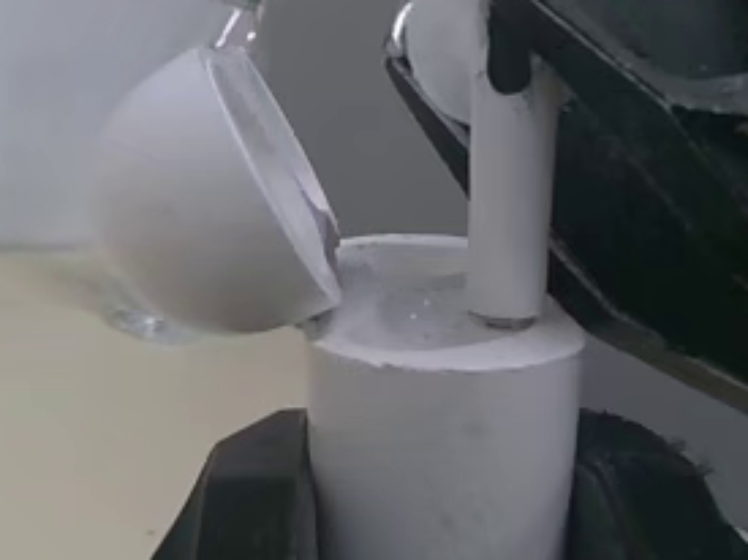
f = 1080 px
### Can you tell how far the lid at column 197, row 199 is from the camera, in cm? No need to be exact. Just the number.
7

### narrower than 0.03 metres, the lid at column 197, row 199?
yes

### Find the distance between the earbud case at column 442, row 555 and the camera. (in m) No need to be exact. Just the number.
0.08

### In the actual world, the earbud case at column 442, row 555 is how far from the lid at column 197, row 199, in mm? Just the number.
30

